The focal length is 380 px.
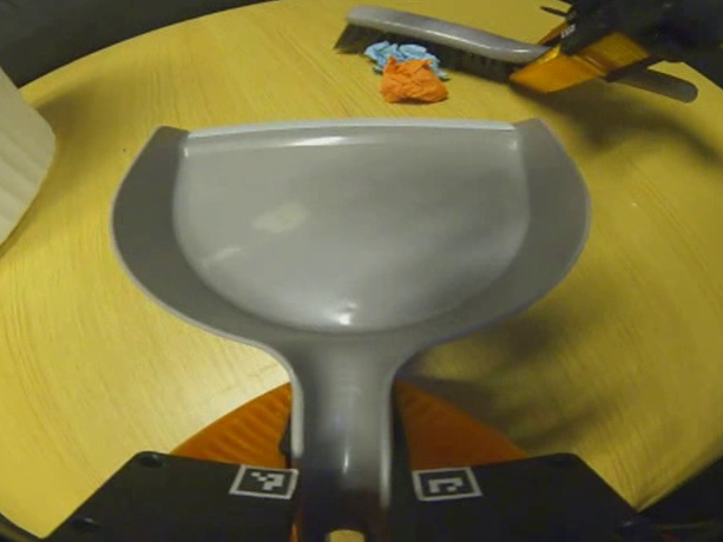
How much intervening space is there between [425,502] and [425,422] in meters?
0.046

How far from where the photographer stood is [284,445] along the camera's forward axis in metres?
0.098

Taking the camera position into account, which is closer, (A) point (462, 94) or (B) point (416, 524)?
(B) point (416, 524)

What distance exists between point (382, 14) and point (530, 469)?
40.5cm

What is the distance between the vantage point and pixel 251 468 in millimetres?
79

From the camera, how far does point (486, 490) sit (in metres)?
0.068

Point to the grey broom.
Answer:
[441, 40]

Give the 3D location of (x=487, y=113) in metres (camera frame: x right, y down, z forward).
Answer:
(0.111, -0.155, 0.286)

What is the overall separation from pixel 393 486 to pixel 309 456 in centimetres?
3.8

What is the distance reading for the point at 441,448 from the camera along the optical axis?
9.6 centimetres

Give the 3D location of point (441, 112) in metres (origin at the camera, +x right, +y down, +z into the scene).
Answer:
(0.068, -0.152, 0.285)

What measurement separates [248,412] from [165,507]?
0.057 m

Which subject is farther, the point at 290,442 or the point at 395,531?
the point at 290,442

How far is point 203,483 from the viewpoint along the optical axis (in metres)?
0.069

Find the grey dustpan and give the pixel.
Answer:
[353, 223]

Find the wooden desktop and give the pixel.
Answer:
(77,358)

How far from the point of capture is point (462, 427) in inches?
4.23

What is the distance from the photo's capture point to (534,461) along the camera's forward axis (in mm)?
77

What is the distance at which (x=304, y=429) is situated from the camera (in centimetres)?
10.8

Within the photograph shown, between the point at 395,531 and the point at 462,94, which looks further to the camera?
the point at 462,94

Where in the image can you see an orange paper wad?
(413, 83)
